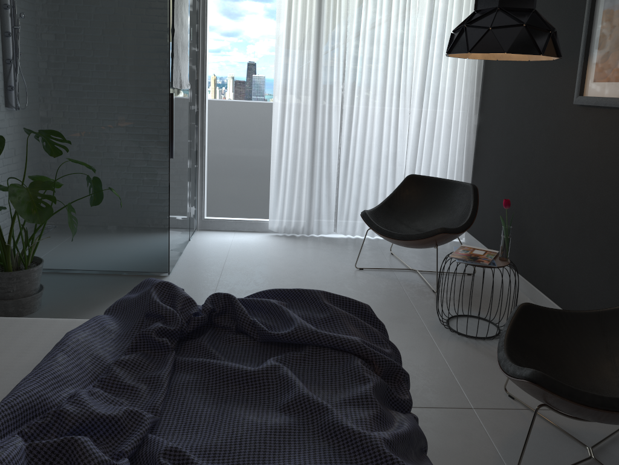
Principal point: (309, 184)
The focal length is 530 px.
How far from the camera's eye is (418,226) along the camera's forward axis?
4.19 meters

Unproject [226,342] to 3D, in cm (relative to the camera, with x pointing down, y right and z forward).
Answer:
(52, -27, 174)

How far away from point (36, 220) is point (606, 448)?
273 cm

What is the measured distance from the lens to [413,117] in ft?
15.8

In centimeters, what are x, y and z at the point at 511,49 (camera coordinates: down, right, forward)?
(-66, 99, 262)

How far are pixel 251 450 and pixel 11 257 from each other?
2.36m

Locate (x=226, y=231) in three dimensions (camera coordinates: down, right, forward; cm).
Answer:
(43, -77, 494)

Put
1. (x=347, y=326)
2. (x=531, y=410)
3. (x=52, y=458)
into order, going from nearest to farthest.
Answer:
(x=52, y=458) < (x=347, y=326) < (x=531, y=410)

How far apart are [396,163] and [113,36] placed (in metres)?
2.59

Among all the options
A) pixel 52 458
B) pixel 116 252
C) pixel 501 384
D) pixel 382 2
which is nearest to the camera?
pixel 52 458

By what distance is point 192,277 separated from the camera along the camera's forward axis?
376cm

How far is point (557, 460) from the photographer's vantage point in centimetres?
206

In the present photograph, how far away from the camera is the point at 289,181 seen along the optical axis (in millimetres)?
4867

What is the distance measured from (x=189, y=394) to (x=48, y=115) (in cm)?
269

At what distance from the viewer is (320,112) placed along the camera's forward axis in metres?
4.77

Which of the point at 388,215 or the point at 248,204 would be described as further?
the point at 248,204

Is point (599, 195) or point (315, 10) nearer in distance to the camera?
point (599, 195)

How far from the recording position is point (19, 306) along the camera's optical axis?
3.00 meters

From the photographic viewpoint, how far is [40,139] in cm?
356

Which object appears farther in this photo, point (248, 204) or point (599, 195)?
point (248, 204)

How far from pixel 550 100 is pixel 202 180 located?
2.94 meters

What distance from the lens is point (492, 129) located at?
4.46 m

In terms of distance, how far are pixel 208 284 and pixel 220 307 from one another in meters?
1.88
